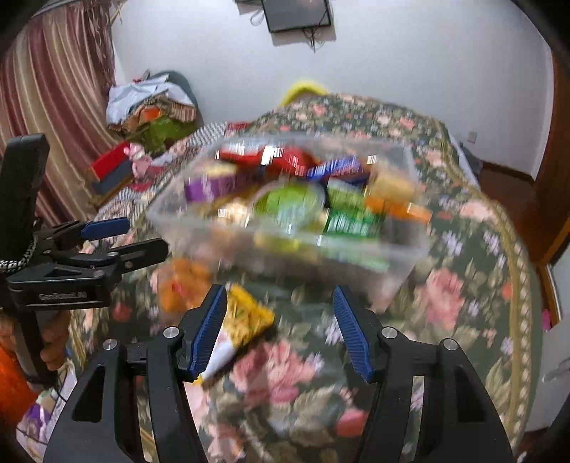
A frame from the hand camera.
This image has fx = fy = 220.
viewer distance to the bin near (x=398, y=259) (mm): 127
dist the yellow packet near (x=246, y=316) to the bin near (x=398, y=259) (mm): 121
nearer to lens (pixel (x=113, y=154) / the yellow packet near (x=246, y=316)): yellow packet near (x=246, y=316)
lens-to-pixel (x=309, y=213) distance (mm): 153
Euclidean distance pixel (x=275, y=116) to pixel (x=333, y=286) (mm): 547
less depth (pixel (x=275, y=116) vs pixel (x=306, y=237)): pixel (x=306, y=237)
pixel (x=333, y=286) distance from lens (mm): 192
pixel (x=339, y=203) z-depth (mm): 170
